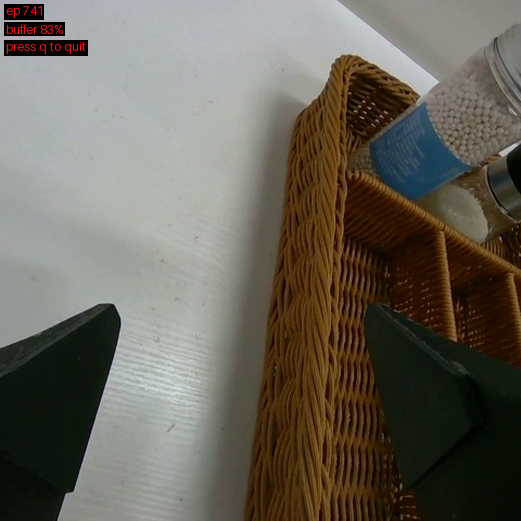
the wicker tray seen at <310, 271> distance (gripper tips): 9 cm
